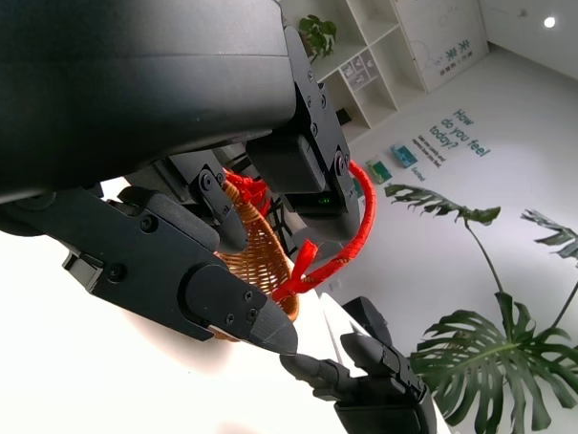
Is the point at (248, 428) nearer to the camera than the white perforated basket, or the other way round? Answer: not found
How far is the basket from where the picture was taken? Spell it out. Answer: four hundred seventy-seven millimetres
